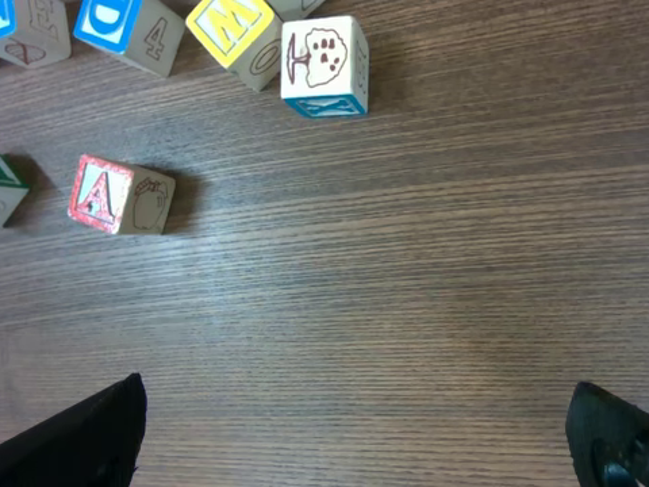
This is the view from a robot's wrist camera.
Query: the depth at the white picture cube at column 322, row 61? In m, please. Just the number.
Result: 0.169
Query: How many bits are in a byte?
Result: Eight bits
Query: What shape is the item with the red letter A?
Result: A cube
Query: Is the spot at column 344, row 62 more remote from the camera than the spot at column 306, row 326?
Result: Nope
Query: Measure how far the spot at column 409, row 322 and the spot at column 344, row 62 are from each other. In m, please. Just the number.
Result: 0.110
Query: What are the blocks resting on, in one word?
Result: Table
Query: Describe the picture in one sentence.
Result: Several wooden toy blocks with letters and pictures lie on a brown wood-grain surface, with two black gripper fingers at the lower corners.
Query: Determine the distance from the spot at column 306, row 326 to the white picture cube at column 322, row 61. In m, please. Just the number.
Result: 0.115
